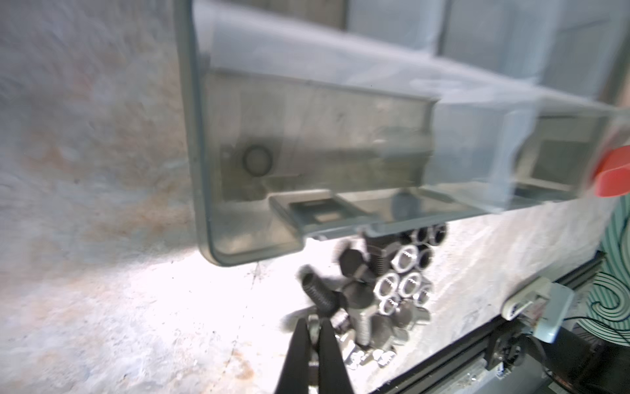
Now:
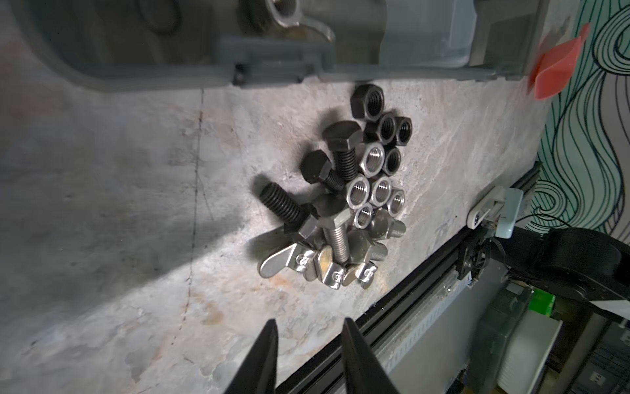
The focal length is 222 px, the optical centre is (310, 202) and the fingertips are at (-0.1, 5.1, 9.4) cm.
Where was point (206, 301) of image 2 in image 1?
[243, 360]
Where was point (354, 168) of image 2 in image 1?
[386, 267]
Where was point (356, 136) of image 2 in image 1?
[392, 245]
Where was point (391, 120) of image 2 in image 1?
[428, 227]
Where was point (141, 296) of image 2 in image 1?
[199, 351]
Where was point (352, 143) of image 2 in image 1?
[388, 251]
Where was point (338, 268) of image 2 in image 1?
[358, 350]
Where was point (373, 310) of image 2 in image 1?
[386, 387]
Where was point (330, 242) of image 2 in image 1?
[355, 327]
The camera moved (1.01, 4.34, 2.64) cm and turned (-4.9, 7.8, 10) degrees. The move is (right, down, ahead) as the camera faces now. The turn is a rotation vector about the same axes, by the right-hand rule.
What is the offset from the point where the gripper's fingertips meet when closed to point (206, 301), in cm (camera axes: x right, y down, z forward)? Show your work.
In image 1: (243, 360)
Lens distortion: small, but non-square pixels can throw off triangulation
Estimated depth ≈ 12.7 cm
Right of the camera ≈ -6.0 cm
Down from the camera ≈ 5.3 cm
From the fingertips = (right, down, depth) - fingertips = (-6.0, 5.3, 12.7) - (-0.1, 5.1, 9.4) = (-5.9, 0.2, 3.3) cm
Between the fingers? no
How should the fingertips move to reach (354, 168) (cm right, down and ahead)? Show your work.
In image 1: (386, 267)
Lens distortion: small, but non-square pixels can throw off triangulation
Estimated depth ≈ 15.0 cm
Right of the camera ≈ 3.0 cm
Down from the camera ≈ -2.1 cm
From the fingertips = (right, down, depth) - fingertips = (3.0, -2.1, 15.0) - (-0.1, 5.1, 9.4) = (3.1, -7.2, 5.6) cm
Between the fingers? no
